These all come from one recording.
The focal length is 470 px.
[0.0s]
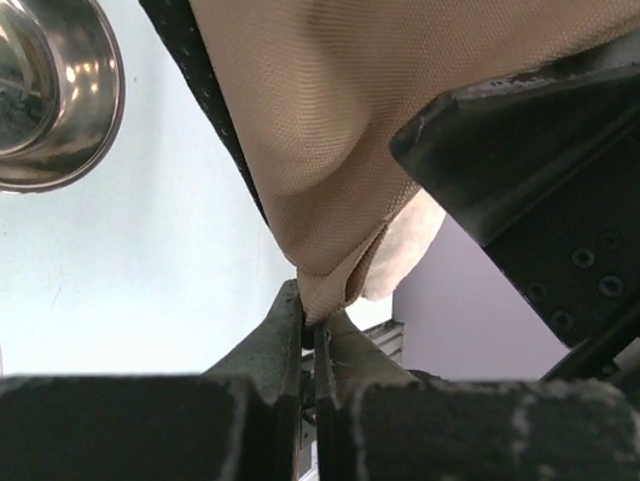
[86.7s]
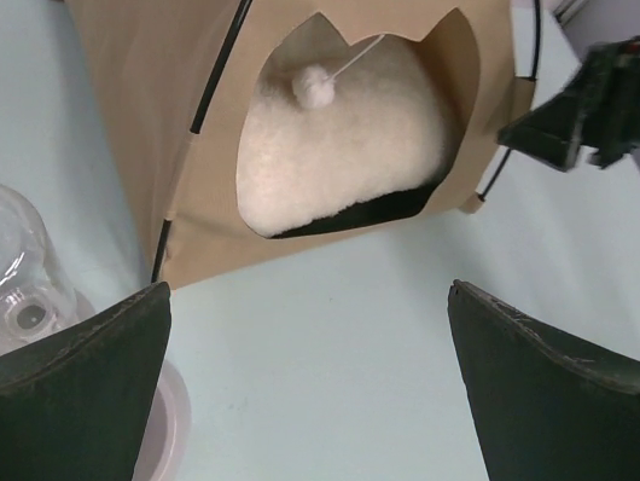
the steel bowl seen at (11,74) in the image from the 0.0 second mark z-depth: 23.6 cm
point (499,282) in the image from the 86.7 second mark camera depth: 57.5 cm
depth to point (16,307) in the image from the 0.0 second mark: 24.7 cm
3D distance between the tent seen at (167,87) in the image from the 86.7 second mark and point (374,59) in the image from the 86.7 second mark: 23.6 cm
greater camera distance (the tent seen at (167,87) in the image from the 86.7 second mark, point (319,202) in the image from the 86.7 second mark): point (319,202) in the image from the 86.7 second mark
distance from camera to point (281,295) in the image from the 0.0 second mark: 12.8 cm
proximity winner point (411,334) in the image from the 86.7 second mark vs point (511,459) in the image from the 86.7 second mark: point (511,459) in the image from the 86.7 second mark
